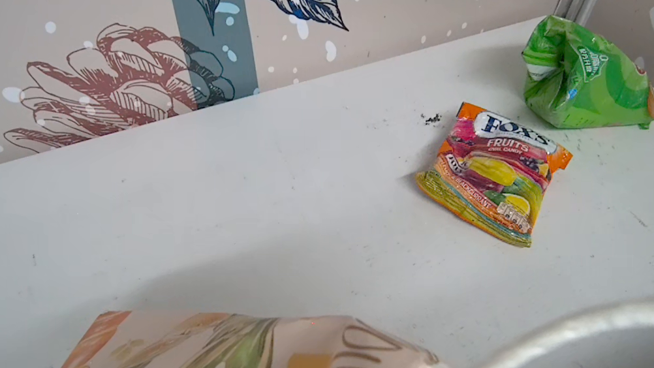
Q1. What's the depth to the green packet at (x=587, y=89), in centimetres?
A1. 50.9 centimetres

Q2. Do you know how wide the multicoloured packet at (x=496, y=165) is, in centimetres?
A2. 11.4 centimetres

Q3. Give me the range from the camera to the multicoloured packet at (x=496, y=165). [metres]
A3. 0.467 metres

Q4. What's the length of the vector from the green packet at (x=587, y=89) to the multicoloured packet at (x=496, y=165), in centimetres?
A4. 15.7 centimetres

